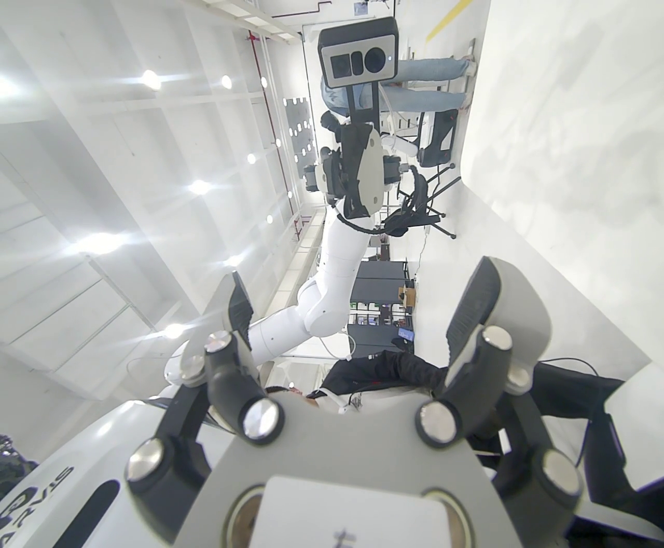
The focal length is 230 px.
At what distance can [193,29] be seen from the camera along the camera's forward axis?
12.995 ft

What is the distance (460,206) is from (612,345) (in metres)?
1.70

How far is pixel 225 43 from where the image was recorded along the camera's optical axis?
455.0 cm

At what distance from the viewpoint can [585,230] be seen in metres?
0.18

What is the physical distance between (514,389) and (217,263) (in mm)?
5072

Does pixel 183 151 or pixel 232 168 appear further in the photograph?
pixel 232 168

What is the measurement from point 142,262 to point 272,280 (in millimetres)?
2536

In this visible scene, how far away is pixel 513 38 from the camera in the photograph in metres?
0.29

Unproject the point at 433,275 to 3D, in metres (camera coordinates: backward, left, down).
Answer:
(-3.261, -1.149, 0.268)

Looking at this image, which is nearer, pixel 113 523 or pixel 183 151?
pixel 113 523

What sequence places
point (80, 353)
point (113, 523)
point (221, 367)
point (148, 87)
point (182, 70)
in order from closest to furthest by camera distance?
1. point (221, 367)
2. point (113, 523)
3. point (80, 353)
4. point (148, 87)
5. point (182, 70)

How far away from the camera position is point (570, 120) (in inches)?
7.86

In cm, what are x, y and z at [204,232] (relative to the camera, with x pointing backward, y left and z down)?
(-416.8, 267.7, -42.6)

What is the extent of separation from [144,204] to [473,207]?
4.34 metres

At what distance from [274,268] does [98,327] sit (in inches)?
121.71

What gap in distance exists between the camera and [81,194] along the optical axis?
3025 mm

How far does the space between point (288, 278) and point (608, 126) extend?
6163mm

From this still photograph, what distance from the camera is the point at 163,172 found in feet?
11.86

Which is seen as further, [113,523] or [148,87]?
[148,87]

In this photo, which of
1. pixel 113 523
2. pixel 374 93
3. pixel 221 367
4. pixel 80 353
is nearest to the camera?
pixel 221 367

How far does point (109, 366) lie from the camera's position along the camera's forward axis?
320.0 centimetres

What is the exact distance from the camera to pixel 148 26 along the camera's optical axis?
3366mm

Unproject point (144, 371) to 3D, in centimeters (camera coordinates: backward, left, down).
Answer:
(-348.2, 311.5, 173.0)
